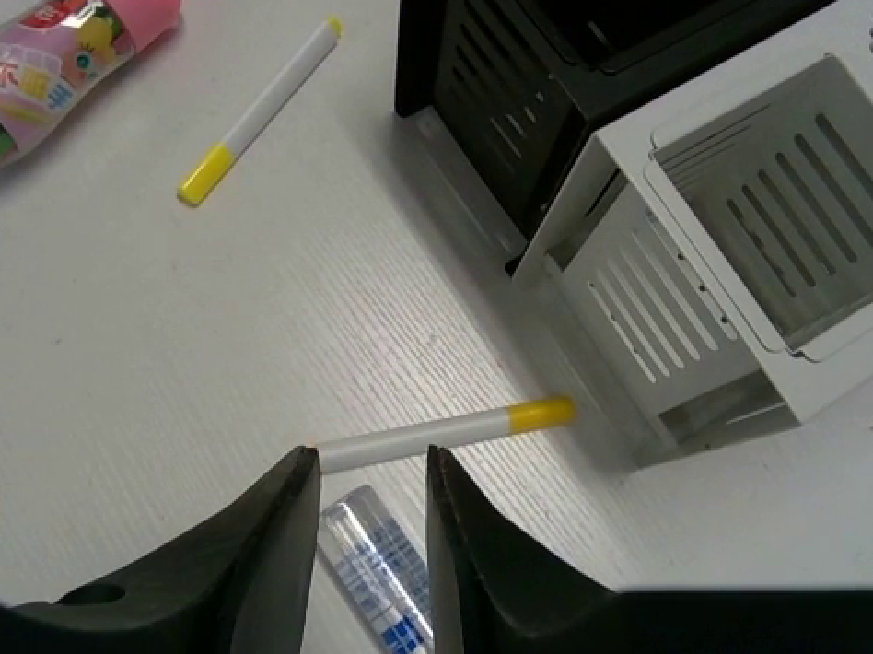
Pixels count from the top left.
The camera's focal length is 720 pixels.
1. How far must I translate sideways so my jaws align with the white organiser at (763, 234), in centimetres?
right 15.8
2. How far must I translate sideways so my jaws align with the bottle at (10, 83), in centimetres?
left 16.9
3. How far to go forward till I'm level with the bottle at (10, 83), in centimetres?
22.1
